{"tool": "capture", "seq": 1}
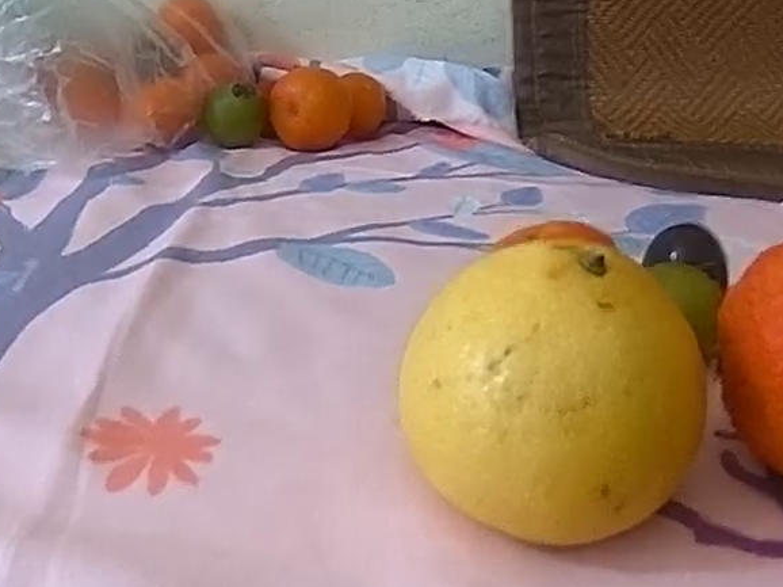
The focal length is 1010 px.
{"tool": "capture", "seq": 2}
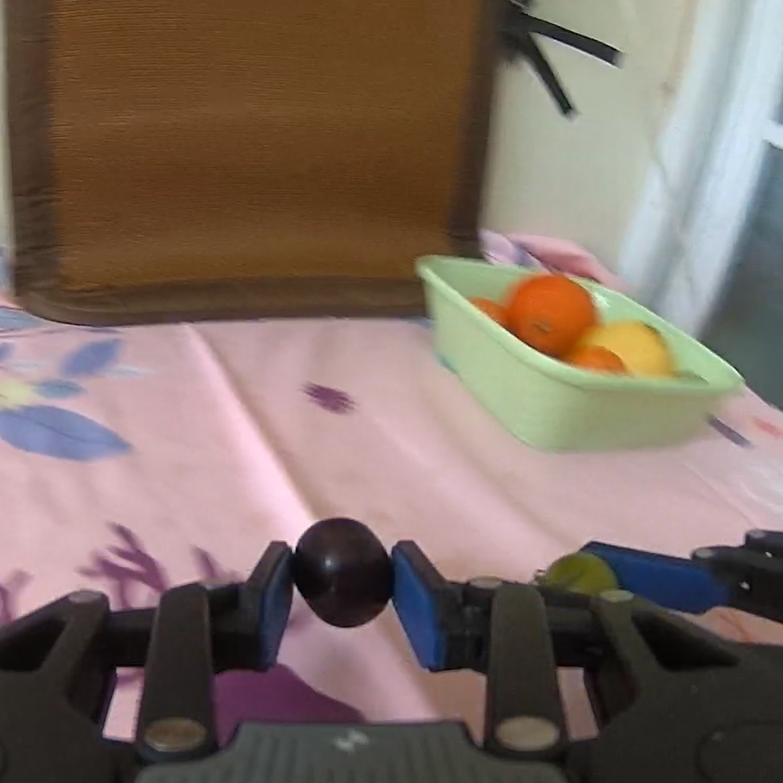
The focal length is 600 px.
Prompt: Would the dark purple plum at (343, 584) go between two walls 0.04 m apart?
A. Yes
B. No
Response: A

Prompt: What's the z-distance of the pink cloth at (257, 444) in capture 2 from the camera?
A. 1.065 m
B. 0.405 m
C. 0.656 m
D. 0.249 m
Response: D

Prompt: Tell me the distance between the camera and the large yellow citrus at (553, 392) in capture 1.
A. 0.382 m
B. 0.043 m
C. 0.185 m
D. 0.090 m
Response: C

